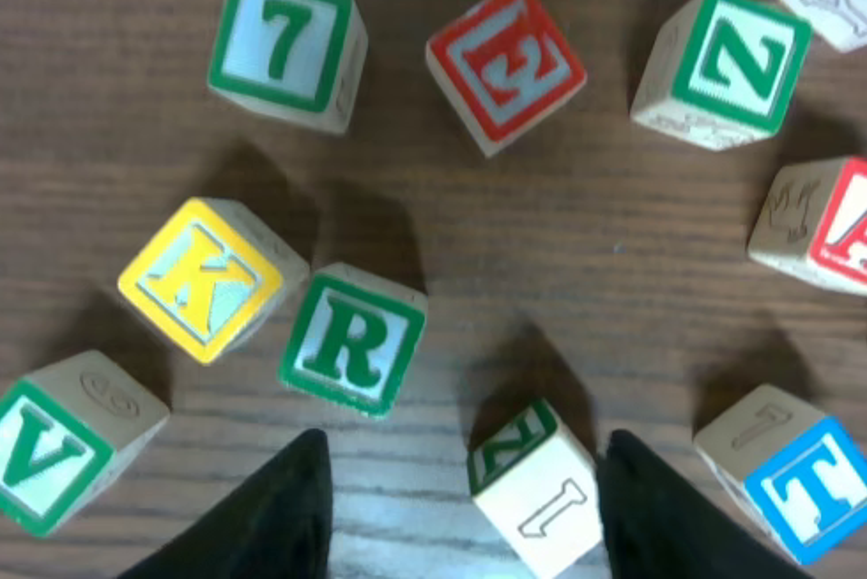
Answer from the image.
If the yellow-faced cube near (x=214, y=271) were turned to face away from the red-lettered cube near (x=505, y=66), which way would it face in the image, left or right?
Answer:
Left.
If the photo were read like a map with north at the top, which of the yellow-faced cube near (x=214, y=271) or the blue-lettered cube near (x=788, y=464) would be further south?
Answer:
The blue-lettered cube.
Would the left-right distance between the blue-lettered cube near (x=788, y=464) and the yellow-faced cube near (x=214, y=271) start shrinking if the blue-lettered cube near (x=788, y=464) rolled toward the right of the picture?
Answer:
No.
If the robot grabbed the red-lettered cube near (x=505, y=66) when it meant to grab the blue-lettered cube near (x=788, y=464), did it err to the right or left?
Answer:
Left.
